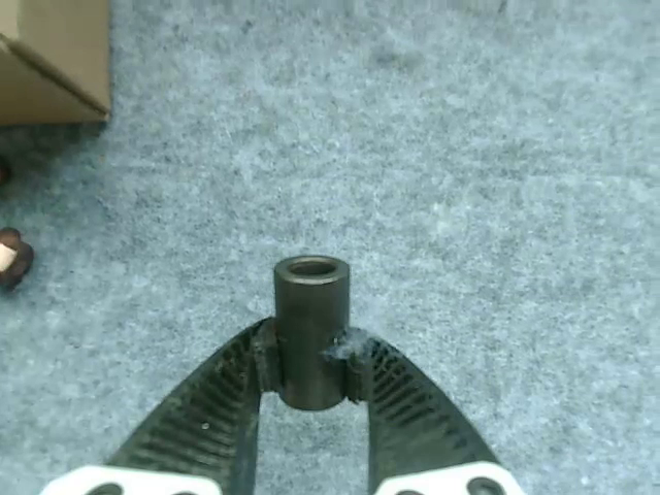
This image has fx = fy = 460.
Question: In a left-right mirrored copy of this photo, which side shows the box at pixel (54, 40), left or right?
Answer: right

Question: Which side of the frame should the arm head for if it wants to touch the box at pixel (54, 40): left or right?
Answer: left

